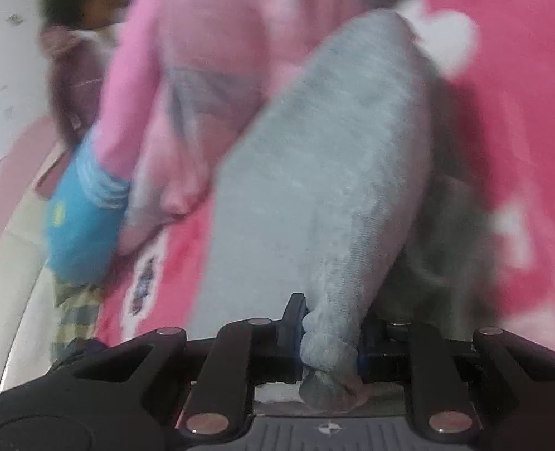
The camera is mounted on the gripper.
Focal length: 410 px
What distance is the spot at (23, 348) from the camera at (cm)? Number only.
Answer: 113.6
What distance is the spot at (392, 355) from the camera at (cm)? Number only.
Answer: 9.2
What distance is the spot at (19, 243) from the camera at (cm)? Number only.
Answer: 129.9
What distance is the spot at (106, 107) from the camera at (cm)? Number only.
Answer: 72.4
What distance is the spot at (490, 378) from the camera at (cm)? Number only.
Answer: 7.2
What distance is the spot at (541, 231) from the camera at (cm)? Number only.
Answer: 15.5
